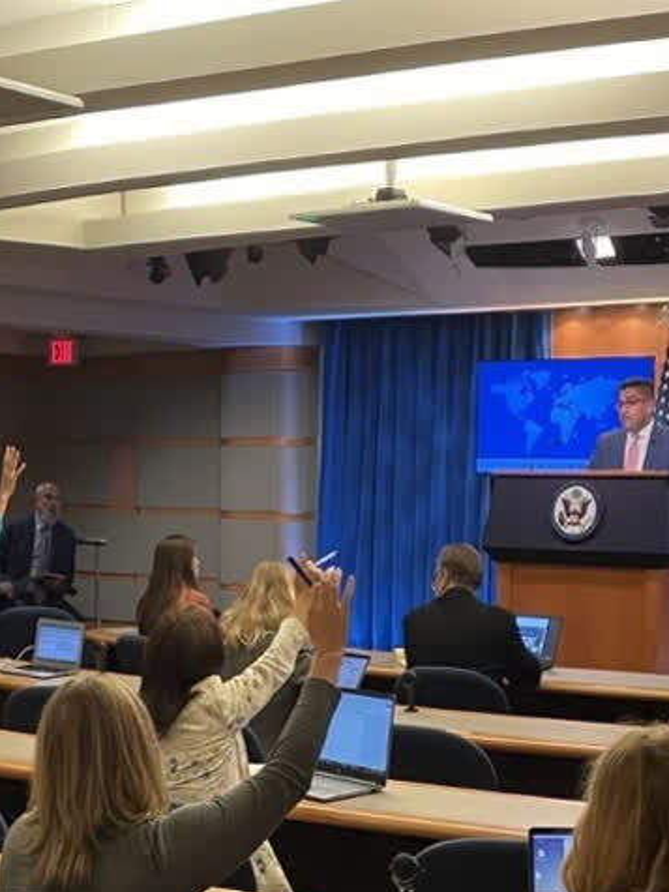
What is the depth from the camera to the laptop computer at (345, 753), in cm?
428.5
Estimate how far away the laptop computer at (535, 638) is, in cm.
687.5
